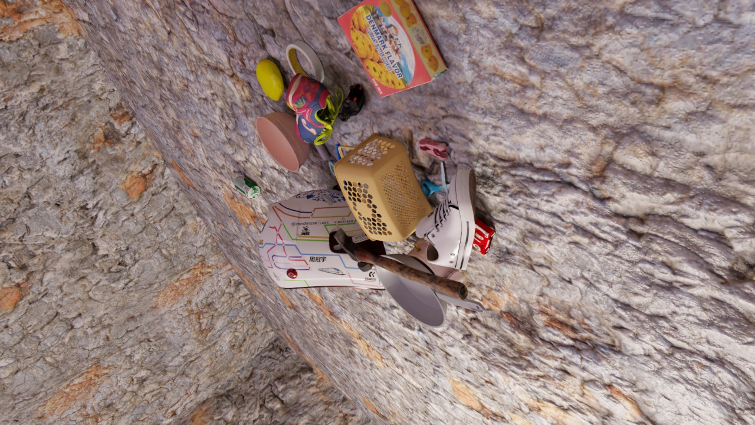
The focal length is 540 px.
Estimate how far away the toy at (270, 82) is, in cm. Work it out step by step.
Edge pixels: (262, 59), (278, 100)
Actual size across the view ~ 9.8 cm
Size in the image = sqrt((278 - 262)**2 + (100 - 59)**2) = 44 px
Depth = focal length * actual size / size in the image = 540 * 9.8 / 44 = 120.3 cm
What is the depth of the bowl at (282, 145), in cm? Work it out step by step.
Edge pixels: (265, 114), (297, 170)
Actual size across the view ~ 15.2 cm
Size in the image = sqrt((297 - 265)**2 + (170 - 114)**2) = 64 px
Depth = focal length * actual size / size in the image = 540 * 15.2 / 64 = 128.2 cm
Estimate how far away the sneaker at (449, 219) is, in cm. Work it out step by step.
Edge pixels: (460, 169), (443, 267)
Actual size across the view ~ 17.1 cm
Size in the image = sqrt((460 - 443)**2 + (267 - 169)**2) = 99 px
Depth = focal length * actual size / size in the image = 540 * 17.1 / 99 = 93.3 cm
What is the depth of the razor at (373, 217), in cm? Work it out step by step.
Edge pixels: (363, 215), (381, 217)
Actual size across the view ~ 3.9 cm
Size in the image = sqrt((381 - 363)**2 + (217 - 215)**2) = 18 px
Depth = focal length * actual size / size in the image = 540 * 3.9 / 18 = 117.0 cm
